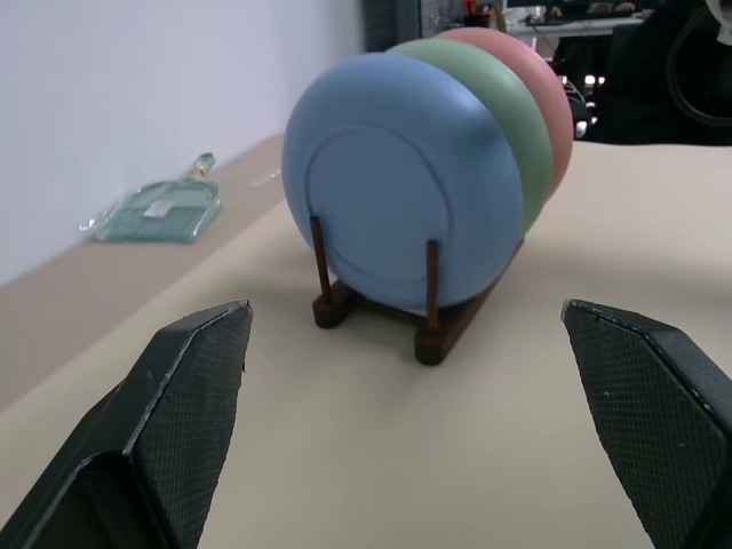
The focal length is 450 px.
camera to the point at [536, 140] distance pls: 31.7 centimetres
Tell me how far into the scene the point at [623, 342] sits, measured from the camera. 8.0 centimetres
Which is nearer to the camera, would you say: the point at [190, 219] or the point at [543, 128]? The point at [543, 128]
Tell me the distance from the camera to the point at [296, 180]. 33.7 centimetres
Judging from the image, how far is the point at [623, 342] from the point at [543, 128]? 28.1 centimetres
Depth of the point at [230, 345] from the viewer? 8.8 centimetres
